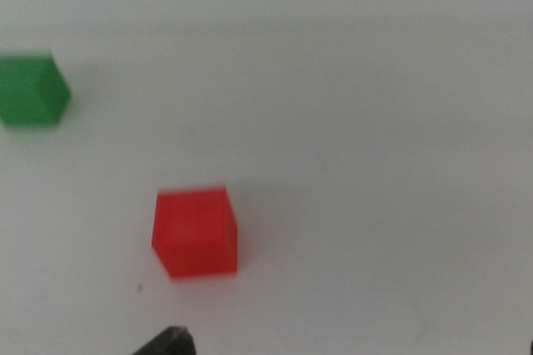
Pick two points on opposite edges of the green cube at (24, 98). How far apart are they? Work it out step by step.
True size ≈ 6.8 cm
Opposite edges: (24, 55), (24, 125)
Apparent size = 125 - 55 = 70 px
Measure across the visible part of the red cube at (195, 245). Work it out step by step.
True size ≈ 6.5 cm
Opposite edges: (190, 190), (198, 275)
Apparent size = √((198 - 190)² + (275 - 190)²) = 85 px
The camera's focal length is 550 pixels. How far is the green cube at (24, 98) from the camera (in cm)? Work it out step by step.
Distance from the camera = focal length × true size / apparent size = 550 × 6.8 / 70 = 53.4 cm
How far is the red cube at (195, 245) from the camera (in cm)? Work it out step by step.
Distance from the camera = focal length × true size / apparent size = 550 × 6.5 / 85 = 42.1 cm
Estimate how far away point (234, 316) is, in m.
0.406
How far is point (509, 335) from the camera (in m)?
0.391
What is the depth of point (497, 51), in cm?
60.4
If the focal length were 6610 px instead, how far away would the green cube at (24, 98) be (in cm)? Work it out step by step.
Distance from the camera = focal length × true size / apparent size = 6610 × 6.8 / 70 = 642.1 cm
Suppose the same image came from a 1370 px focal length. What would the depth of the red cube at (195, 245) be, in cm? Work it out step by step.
Distance from the camera = focal length × true size / apparent size = 1370 × 6.5 / 85 = 104.8 cm
